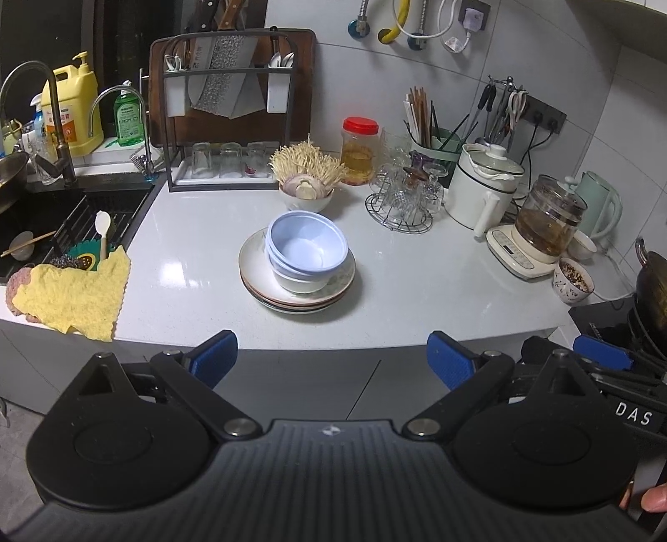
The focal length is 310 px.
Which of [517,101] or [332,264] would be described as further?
[517,101]

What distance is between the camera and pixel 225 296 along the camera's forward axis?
477 millimetres

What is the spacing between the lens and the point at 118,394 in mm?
61

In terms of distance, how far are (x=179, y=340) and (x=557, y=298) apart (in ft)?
2.576

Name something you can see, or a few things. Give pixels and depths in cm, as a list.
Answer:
- plates [267,288]: 47.1 cm
- bowls [307,250]: 49.4 cm
- counter [417,288]: 56.1 cm

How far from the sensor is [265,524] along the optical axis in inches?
1.36

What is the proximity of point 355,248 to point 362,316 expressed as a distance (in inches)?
6.62

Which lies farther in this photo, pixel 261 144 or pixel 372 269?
pixel 261 144

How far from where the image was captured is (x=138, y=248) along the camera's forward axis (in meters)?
0.520

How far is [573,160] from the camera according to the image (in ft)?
3.070

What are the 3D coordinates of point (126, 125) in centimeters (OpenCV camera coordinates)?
(-61.6, -40.7, 71.4)

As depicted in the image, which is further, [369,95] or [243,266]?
[369,95]

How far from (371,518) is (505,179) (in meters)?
0.746

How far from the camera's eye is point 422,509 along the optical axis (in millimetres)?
37

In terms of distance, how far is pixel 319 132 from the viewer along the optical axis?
2.642 ft

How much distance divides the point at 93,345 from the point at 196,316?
0.597ft

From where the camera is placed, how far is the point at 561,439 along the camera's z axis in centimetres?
4.5

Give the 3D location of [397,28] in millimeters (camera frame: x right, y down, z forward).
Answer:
(156, -569, 592)
